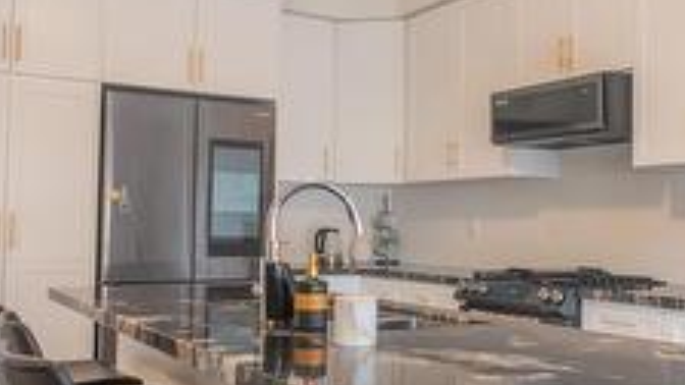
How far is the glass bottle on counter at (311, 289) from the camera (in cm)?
179.6
